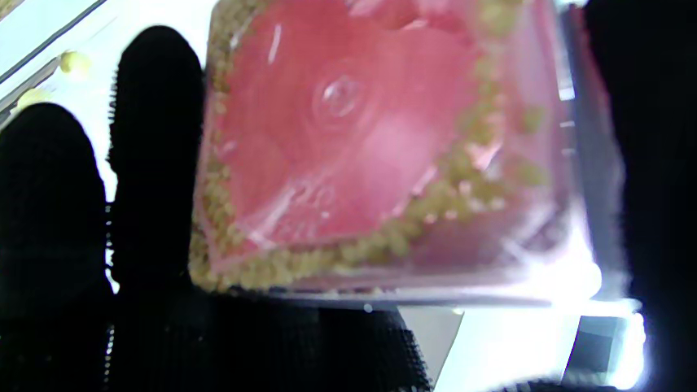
[request] Depth-wise, which is further back, the spot at pixel x=32, y=251 or the spot at pixel x=106, y=45? Format: JSON
[reply] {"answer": "spot at pixel x=106, y=45"}
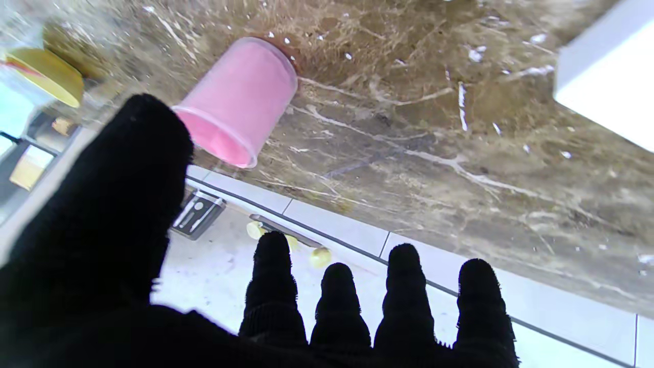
[request] Depth-wise, which is further back, the spot at pixel x=244, y=25 or the spot at pixel x=189, y=85? Format: JSON
[reply] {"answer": "spot at pixel x=189, y=85"}
